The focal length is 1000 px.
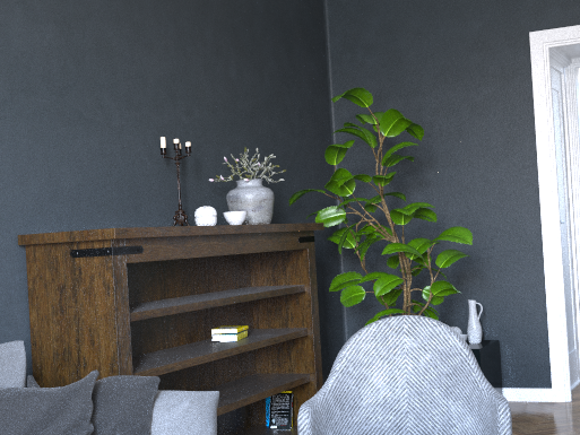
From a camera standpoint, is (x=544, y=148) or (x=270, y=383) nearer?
(x=270, y=383)

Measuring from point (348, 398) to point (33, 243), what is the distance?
4.51ft

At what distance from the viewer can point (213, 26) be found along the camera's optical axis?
17.7ft

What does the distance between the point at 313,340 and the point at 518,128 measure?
203 cm

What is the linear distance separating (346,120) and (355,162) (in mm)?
290

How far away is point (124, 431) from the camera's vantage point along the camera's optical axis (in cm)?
314

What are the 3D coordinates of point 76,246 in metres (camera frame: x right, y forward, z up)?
(-0.80, 3.77, -0.11)

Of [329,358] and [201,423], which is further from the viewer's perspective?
[329,358]

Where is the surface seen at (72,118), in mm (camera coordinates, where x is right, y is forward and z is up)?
(-915, 4226, 419)

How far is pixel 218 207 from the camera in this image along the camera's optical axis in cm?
531

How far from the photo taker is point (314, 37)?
662 cm

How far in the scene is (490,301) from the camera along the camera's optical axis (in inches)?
250

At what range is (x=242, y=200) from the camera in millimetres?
4978

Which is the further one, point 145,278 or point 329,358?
point 329,358

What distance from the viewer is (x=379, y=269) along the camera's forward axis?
6653 millimetres

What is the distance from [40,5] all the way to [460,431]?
2.37 meters

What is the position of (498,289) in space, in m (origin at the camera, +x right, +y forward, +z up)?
(1.31, 6.31, -0.46)

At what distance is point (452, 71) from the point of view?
21.1 feet

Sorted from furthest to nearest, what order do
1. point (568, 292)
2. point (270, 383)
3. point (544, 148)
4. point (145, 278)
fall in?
point (568, 292), point (544, 148), point (270, 383), point (145, 278)

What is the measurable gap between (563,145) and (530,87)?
2.68 feet

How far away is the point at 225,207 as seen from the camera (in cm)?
538

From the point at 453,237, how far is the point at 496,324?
1.45 meters

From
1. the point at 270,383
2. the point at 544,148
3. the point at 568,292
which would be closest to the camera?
the point at 270,383
